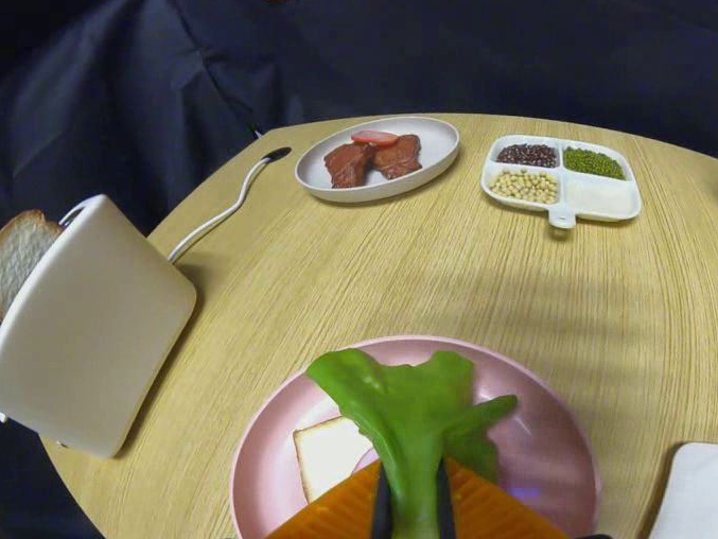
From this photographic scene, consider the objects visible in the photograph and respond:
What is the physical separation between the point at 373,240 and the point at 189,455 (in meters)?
0.27

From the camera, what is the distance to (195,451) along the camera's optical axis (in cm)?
21.5

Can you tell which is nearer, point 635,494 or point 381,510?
point 381,510

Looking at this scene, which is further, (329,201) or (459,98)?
(459,98)

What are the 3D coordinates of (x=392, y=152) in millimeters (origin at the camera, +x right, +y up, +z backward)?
(36, 169, -412)

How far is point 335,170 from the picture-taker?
0.41 meters

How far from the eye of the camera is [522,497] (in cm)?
12.5

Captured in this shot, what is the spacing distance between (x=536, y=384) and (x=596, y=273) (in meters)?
0.14

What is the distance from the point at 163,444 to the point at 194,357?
96mm

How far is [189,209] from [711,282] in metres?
0.69

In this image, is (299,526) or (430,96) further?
(430,96)

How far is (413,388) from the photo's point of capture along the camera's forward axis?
0.537ft

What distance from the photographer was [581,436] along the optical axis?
0.12 meters

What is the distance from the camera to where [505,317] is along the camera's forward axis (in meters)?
0.23

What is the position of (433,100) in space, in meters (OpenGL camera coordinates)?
(0.132, 0.406, -0.628)

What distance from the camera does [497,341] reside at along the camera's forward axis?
0.21 meters

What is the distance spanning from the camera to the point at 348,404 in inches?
5.89
